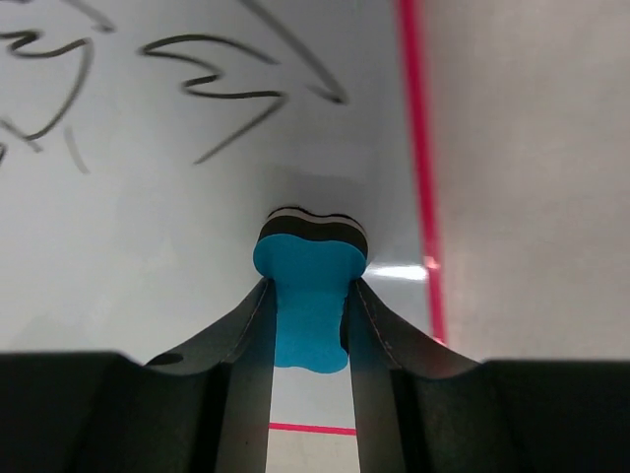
excess range of the spot at pixel (x=123, y=78) relative to the spot at pixel (x=153, y=385): 8.8 cm
camera range gap the spot at pixel (x=346, y=343) over the spot at pixel (x=152, y=29): 2.9 cm
depth to the spot at pixel (x=218, y=129): 13.5 cm
the spot at pixel (x=131, y=49) observed depth: 12.4 cm
the spot at pixel (x=204, y=249) depth estimate: 16.8 cm
